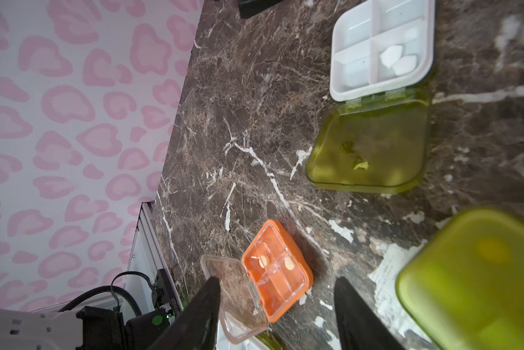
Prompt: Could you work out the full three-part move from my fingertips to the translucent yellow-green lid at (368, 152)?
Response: Right 72 mm, up 35 mm and forward 81 mm

